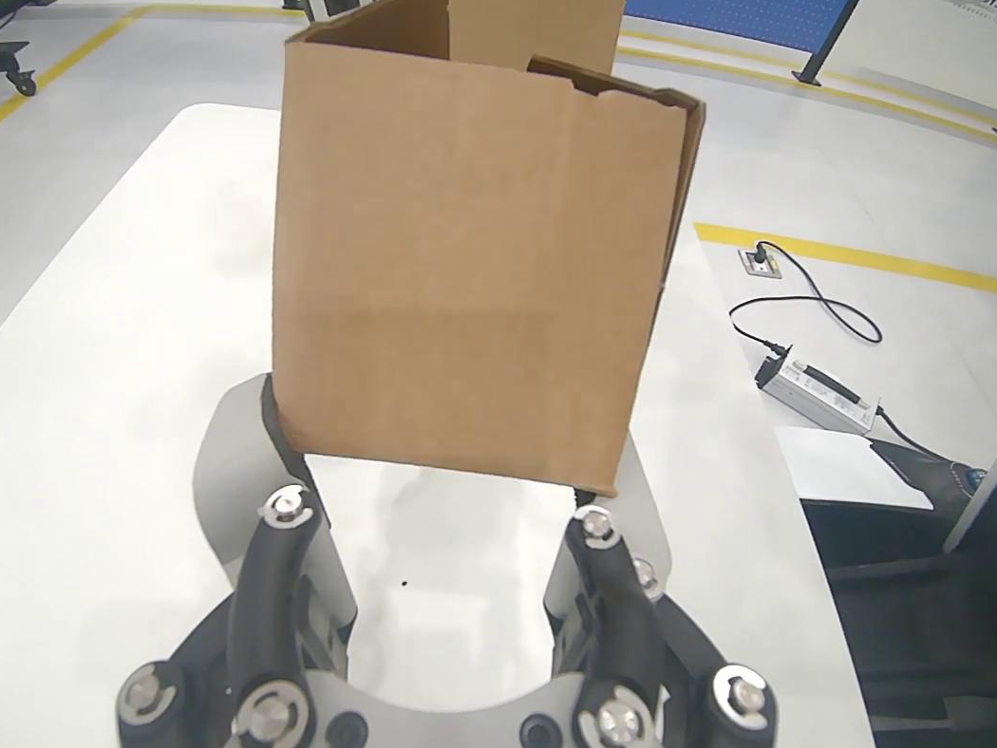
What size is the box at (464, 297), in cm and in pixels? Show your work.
Actual size ≈ 7.9 cm
Edge pixels: (442, 466), (496, 67)
Size in pixels = √((496 − 442)² + (466 − 67)²) = 403 px
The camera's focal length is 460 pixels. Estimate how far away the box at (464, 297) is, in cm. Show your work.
Depth = focal length × actual size / size in pixels = 460 × 7.9 / 403 = 9.0 cm
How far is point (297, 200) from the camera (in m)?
0.092
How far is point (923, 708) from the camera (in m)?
0.539
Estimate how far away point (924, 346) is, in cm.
129.8
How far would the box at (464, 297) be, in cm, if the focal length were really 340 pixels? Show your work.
Depth = focal length × actual size / size in pixels = 340 × 7.9 / 403 = 6.7 cm
